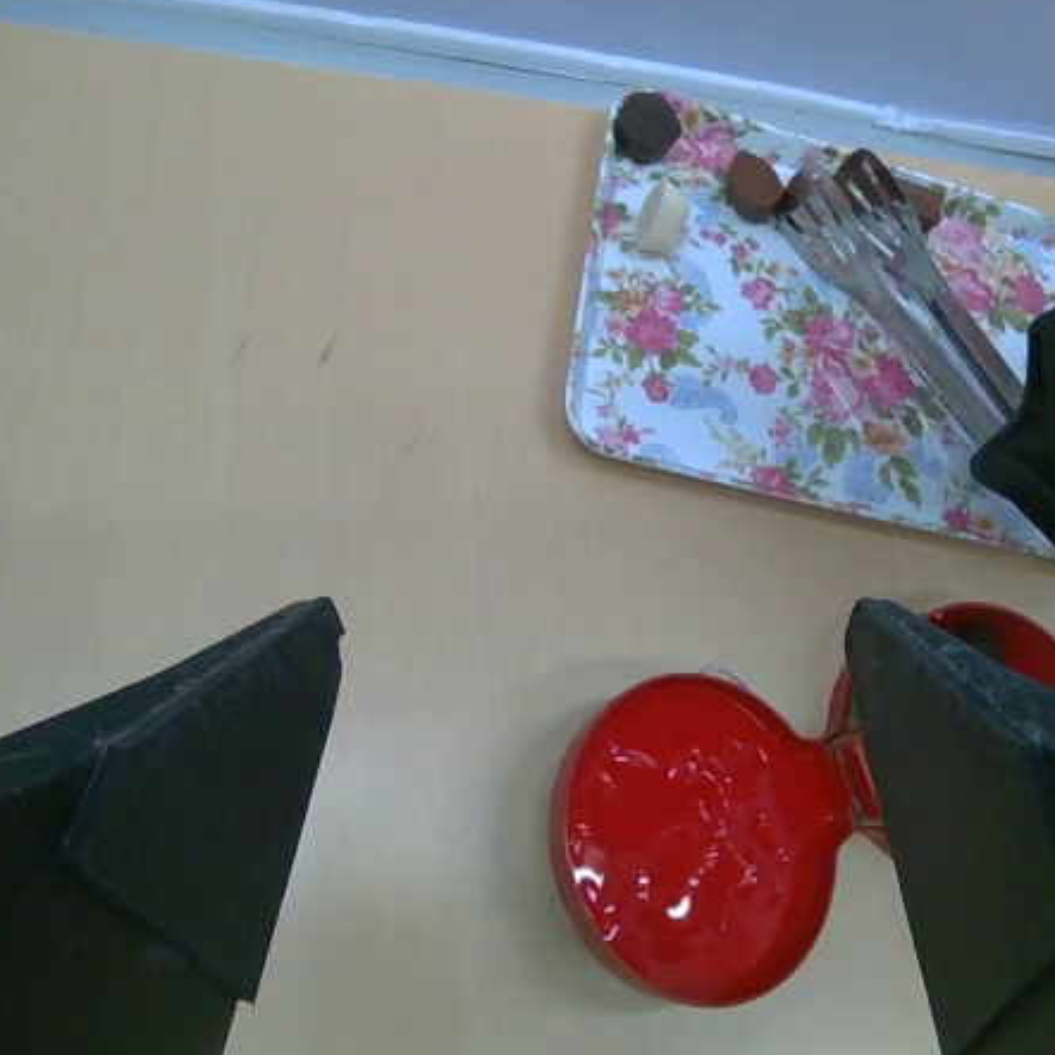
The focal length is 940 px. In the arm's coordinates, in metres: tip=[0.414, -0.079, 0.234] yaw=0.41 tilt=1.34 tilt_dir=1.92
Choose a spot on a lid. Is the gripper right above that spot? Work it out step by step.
Lid: pixel (700, 817)
Where the gripper would land: (457, 807)
Error right in the picture: about 0.084 m
Error up in the picture: about -0.004 m
Picture right, in the arm's axes = (cos(yaw), sin(yaw)) = (cos(0.41), sin(0.41)) = (0.917, 0.399)
Picture up, in the arm's axes = (-sin(yaw), cos(yaw)) = (-0.399, 0.917)
Move = error right * picture right + error up * picture up = 0.084 * (0.917, 0.399) + (-0.004) * (-0.399, 0.917) = (0.079, 0.030) m
Target = tip + move = (0.414, -0.079) + (0.079, 0.030) = (0.493, -0.049) m
Length of the move = sqrt(0.079^2 + 0.030^2) = 0.085 m
Lined up (within 0.02 m)? 0.085 >= 0.02, so no
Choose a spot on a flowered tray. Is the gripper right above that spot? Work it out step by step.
Flowered tray: pixel (726, 368)
Where the gripper would land: (457, 807)
Error right in the picture: about 0.109 m
Error up in the picture: about 0.200 m
Picture right, in the arm's axes = (cos(yaw), sin(yaw)) = (cos(0.41), sin(0.41)) = (0.917, 0.399)
Picture up, in the arm's axes = (-sin(yaw), cos(yaw)) = (-0.399, 0.917)
Move = error right * picture right + error up * picture up = 0.109 * (0.917, 0.399) + 0.200 * (-0.399, 0.917) = (0.020, 0.227) m
Target = tip + move = (0.414, -0.079) + (0.020, 0.227) = (0.434, 0.148) m
Length of the move = sqrt(0.020^2 + 0.227^2) = 0.228 m
Lined up (within 0.02 m)? 0.228 >= 0.02, so no
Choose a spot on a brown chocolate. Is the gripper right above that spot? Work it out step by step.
Brown chocolate: pixel (648, 130)
Where the gripper would land: (457, 807)
Error right in the picture: about 0.065 m
Error up in the picture: about 0.321 m
Picture right, in the arm's axes = (cos(yaw), sin(yaw)) = (cos(0.41), sin(0.41)) = (0.917, 0.399)
Picture up, in the arm's axes = (-sin(yaw), cos(yaw)) = (-0.399, 0.917)
Move = error right * picture right + error up * picture up = 0.065 * (0.917, 0.399) + 0.321 * (-0.399, 0.917) = (-0.068, 0.320) m
Target = tip + move = (0.414, -0.079) + (-0.068, 0.320) = (0.346, 0.241) m
Length of the move = sqrt((-0.068)^2 + 0.320^2) = 0.327 m
Lined up (within 0.02 m)? 0.327 >= 0.02, so no
